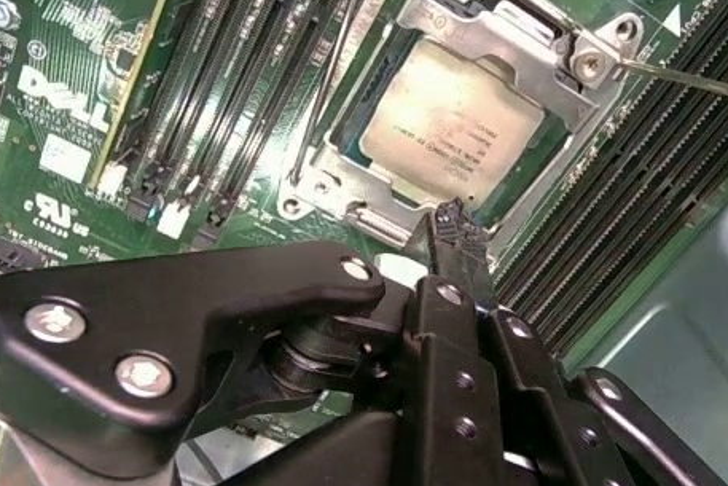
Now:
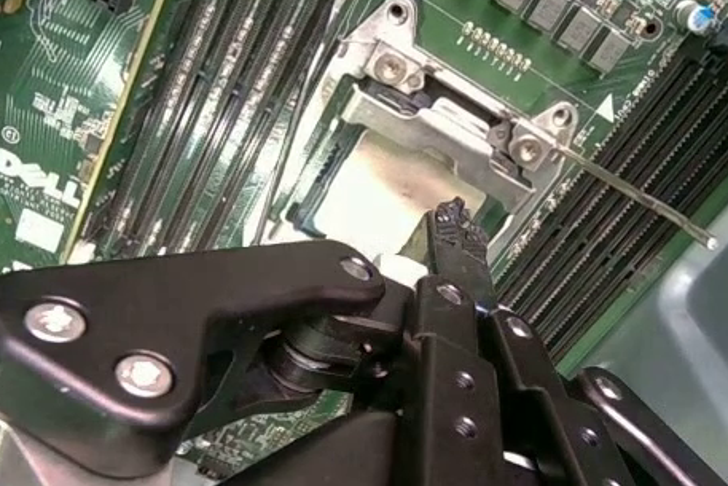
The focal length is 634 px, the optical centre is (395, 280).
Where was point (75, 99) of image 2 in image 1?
[107, 9]
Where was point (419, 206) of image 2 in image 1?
[473, 127]
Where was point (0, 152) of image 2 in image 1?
[25, 69]
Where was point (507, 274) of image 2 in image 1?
[560, 208]
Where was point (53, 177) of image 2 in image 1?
[81, 98]
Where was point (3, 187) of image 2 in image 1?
[28, 109]
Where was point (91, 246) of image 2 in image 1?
[122, 169]
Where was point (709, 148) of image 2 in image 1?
out of view
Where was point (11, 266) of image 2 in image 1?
[34, 200]
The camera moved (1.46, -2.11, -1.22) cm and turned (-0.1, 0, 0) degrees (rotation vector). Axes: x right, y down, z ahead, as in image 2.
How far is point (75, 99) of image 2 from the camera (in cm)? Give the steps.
In image 1: (107, 9)
Lens distortion: small
Without the rotation = (107, 9) rotated by (0.1, 0, 0) degrees = (107, 8)
Parallax in y = 8 - 99 = -91 px
Pixels from centre = 8 - 280 = -272 px
Depth = (focal length × move down - pixels from centre × move ahead) / parallax = (634 × (-2.11) - (-272) × (-1.22)) / (-91) = (-1337.74 - 331.84) / (-91) = -1669.58 / (-91) = 18.3 cm
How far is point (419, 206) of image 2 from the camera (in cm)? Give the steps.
In image 1: (473, 127)
Lens distortion: small
Without the rotation = (473, 127) rotated by (0.1, 0, 0) degrees = (473, 126)
Parallax in y = 126 - 206 = -80 px
Pixels from centre = 126 - 280 = -154 px
Depth = (focal length × move down - pixels from centre × move ahead) / parallax = (634 × (-2.11) - (-154) × (-1.22)) / (-80) = (-1337.74 - 187.88) / (-80) = -1525.62 / (-80) = 19.1 cm
